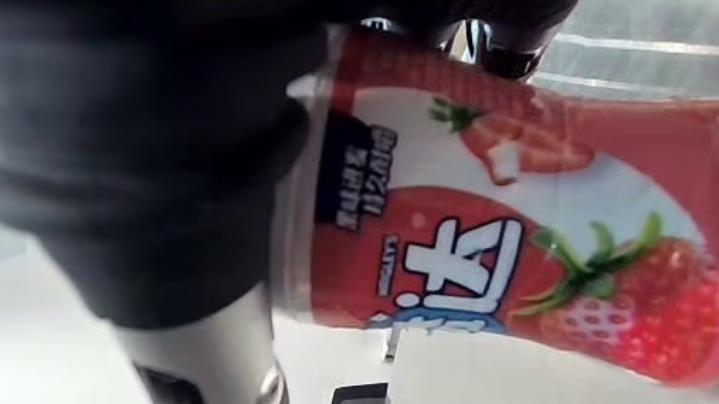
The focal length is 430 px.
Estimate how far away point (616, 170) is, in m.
0.08
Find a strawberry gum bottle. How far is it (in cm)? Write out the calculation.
Position in the image: (630, 234)
Edge pixels: (525, 338), (566, 97)
Size in pixels = √((566 − 525)² + (338 − 97)²) = 244 px
True size ≈ 5.0 cm
Depth = focal length × true size ÷ size in pixels = 430 × 5.0 ÷ 244 = 8.8 cm
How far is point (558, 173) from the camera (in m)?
0.08
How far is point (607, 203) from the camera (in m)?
0.08
